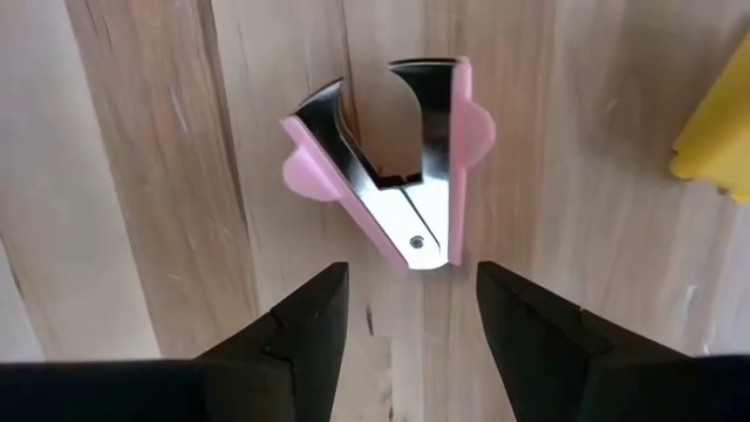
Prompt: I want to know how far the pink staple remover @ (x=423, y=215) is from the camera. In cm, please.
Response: 9.7 cm

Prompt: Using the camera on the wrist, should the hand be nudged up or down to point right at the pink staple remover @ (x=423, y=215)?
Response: up

